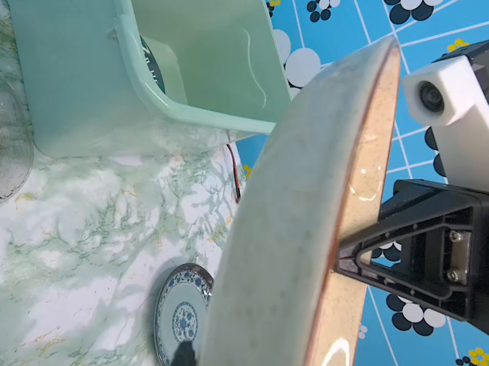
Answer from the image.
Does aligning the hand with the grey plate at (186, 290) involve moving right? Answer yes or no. no
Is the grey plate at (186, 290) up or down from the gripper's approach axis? Down.
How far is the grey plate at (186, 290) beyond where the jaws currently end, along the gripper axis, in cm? About 32.5 cm.
